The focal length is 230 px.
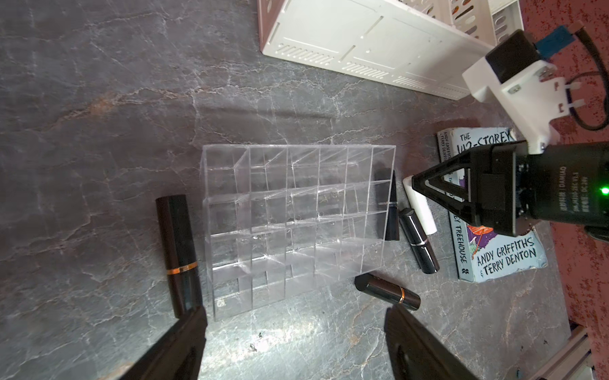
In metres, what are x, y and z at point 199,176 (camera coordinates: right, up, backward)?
(-0.085, 0.010, -0.182)

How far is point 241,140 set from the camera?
0.661ft

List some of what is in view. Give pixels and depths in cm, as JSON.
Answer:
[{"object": "organizer", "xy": [289, 224], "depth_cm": 21.2}]

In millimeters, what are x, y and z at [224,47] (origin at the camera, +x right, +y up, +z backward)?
(-73, 122, -203)

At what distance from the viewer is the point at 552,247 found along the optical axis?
1.553 ft

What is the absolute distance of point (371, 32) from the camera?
0.208 m

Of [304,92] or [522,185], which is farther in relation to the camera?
[304,92]

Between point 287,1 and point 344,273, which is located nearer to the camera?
point 287,1

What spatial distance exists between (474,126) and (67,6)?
511mm

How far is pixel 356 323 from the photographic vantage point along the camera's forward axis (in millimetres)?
236

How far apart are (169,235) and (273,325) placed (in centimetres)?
11.1

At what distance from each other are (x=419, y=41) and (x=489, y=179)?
13.9 cm

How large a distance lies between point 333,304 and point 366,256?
0.060 meters

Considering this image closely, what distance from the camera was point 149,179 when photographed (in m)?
0.165

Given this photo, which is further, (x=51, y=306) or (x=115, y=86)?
(x=115, y=86)

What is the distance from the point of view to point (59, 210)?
0.140 metres

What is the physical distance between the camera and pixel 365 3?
177 mm

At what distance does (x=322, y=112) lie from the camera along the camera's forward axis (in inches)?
9.72
